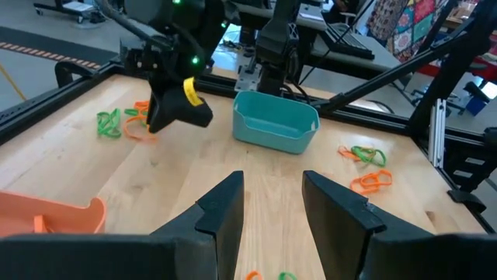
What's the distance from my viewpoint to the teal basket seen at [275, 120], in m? Relative to the camera, the teal basket seen at [275, 120] sits at a depth of 0.511 metres.
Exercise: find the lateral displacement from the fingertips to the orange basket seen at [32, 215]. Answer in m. The sideways correction needed to align the end effector with the orange basket seen at [32, 215] is 0.229 metres to the left.
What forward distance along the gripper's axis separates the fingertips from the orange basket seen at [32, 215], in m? For the fingertips to be even with the orange basket seen at [32, 215], the arm must advance 0.112 metres.
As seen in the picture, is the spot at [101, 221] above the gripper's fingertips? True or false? False.
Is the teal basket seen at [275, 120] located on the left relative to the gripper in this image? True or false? False.
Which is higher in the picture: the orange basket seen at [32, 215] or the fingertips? The fingertips are higher in the picture.
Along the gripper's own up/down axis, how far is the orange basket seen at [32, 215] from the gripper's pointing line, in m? In the gripper frame, the vertical correction needed to align with the orange basket seen at [32, 215] is 0.098 metres down.
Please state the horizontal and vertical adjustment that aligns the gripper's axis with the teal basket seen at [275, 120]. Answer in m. Aligning the claw with the teal basket seen at [275, 120] in the end effector's frame takes 0.038 metres to the right and 0.078 metres down.
